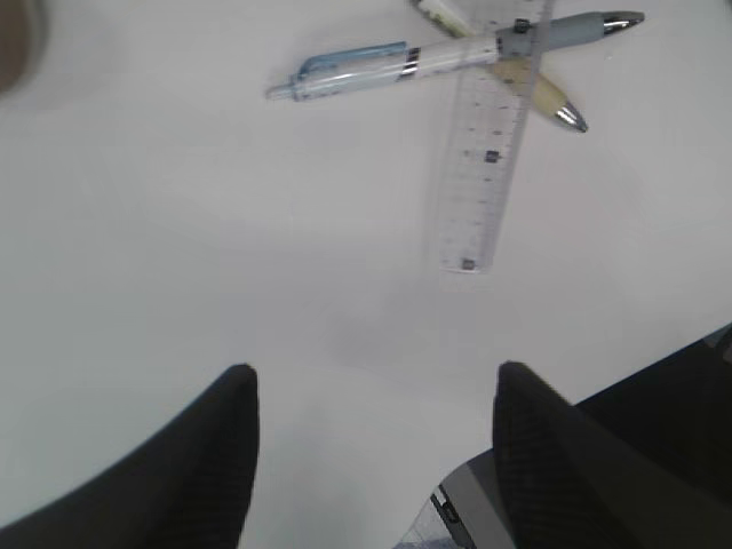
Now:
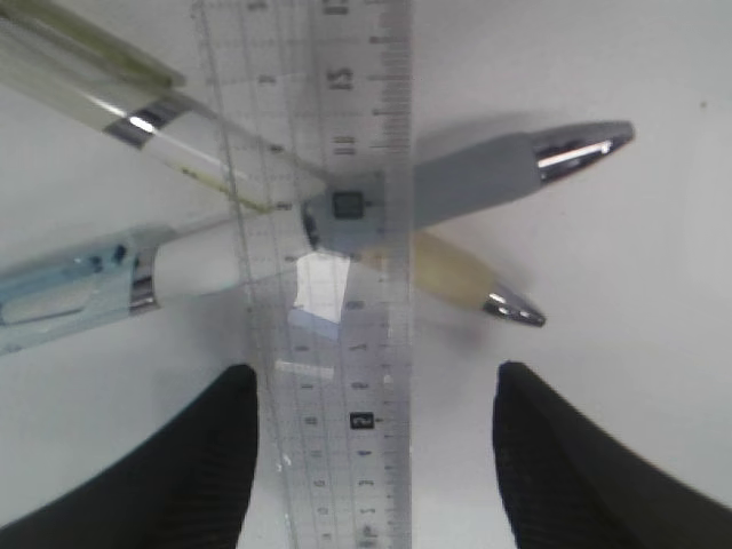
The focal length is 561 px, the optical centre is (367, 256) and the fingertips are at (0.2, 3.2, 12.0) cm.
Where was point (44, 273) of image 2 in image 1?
[361, 53]
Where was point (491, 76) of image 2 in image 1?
out of view
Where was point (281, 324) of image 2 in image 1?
[470, 90]
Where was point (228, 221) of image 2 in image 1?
[458, 39]
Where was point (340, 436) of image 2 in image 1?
[477, 166]
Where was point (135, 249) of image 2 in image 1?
[408, 47]
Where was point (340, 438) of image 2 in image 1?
[477, 167]
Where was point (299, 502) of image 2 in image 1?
[441, 212]
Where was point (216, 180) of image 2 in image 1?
[449, 24]
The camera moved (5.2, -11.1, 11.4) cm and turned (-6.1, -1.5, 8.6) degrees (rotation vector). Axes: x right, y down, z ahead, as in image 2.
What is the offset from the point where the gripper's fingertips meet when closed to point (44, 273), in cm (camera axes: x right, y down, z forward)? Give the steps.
Match in image 1: (361, 53)
Lens distortion: small
With the camera's turn undone = (361, 53) rotated by (6.1, 1.5, -8.6) degrees = (339, -15)
Parallax in x = 339 - 44 = 295 px
Pixels from centre = 339 - 367 = -28 px
Depth = (focal length × move right - pixels from centre × move ahead) / parallax = (561 × 5.2 - (-28) × 11.4) / 295 = (2917.2 - (-319.2)) / 295 = 3236.4 / 295 = 11.0 cm
Right of the camera = (x - centre x) × depth / focal length = (44 - 367) × 11.0 / 561 = -6.3 cm
Down from the camera = (y - centre y) × depth / focal length = (273 - 256) × 11.0 / 561 = 0.3 cm
From the fingertips = (right, down, depth) - fingertips = (-6.3, 0.3, 11.0) - (0.2, 3.2, 12.0) = (-6.5, -2.9, -1.0) cm
Between the fingers? no
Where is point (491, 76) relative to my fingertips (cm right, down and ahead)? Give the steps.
Match in image 1: out of view, so can't triangulate
Depth ≈ 11.0 cm
Right of the camera = (x - centre x) × depth / focal length = (491 - 367) × 11.0 / 561 = 2.4 cm
Down from the camera = (y - centre y) × depth / focal length = (76 - 256) × 11.0 / 561 = -3.5 cm
From the fingertips = (right, down, depth) - fingertips = (2.4, -3.5, 11.0) - (0.2, 3.2, 12.0) = (2.2, -6.7, -1.0) cm
Between the fingers? no
